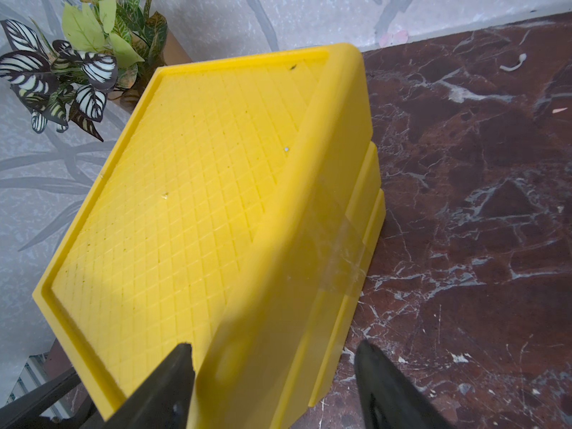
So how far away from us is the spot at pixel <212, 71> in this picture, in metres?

Approximately 0.175m.

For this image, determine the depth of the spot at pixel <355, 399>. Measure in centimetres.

Roughly 25.8cm from the viewpoint.

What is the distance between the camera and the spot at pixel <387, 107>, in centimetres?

I'd say 36.4cm.

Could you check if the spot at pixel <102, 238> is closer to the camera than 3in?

No

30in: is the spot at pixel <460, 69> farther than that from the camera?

No

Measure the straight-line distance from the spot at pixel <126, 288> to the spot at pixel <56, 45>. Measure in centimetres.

It's about 35.7cm.

